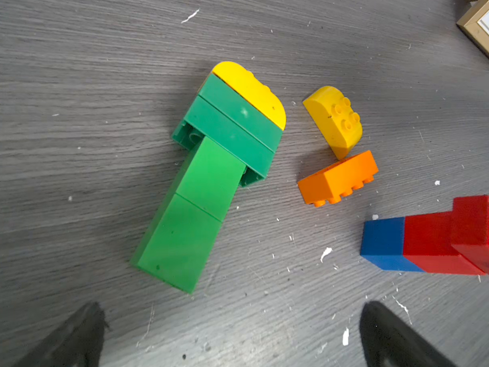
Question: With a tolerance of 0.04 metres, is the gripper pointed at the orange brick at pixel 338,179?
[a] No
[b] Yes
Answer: [a]

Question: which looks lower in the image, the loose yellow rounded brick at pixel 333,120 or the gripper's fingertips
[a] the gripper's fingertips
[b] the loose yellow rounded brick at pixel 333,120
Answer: [a]

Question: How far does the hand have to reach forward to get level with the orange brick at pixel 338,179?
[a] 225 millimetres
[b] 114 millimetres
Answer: [b]

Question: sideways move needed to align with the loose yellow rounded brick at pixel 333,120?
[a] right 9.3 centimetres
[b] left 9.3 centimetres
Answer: [a]

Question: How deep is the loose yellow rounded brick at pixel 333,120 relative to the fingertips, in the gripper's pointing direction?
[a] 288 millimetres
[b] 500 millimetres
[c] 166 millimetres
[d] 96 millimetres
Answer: [c]

